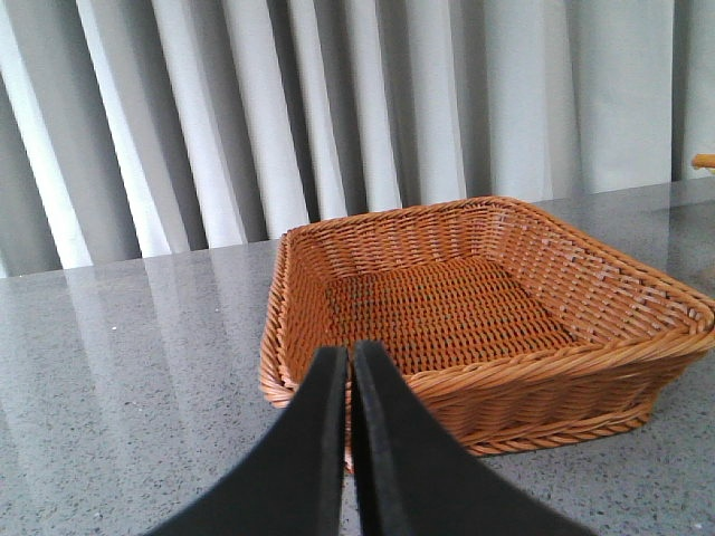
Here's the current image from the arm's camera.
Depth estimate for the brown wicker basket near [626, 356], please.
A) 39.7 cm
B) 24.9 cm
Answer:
B
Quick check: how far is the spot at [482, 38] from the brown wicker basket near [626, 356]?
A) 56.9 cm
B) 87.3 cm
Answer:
A
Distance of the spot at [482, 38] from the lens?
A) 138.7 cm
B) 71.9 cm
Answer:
B
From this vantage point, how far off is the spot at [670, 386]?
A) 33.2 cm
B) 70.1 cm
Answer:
A
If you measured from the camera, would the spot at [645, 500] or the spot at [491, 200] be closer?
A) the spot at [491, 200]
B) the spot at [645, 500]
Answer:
B
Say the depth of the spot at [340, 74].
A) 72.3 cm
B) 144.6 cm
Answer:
A
